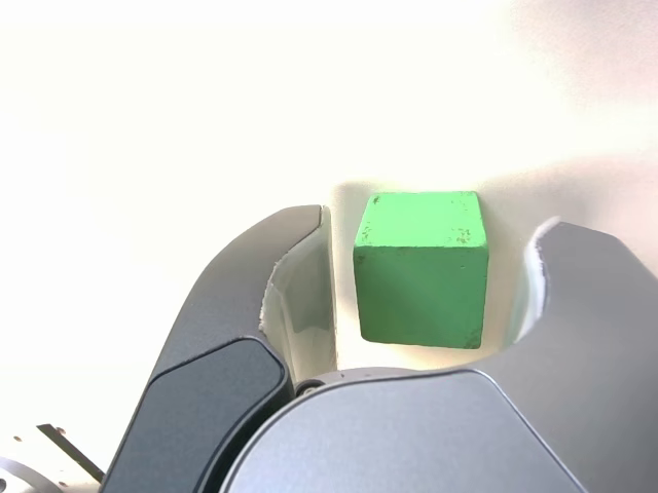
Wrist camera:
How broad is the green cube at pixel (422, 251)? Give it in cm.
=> Something like 3.7 cm.
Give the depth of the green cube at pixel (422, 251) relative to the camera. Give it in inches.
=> Approximately 4.3 in.
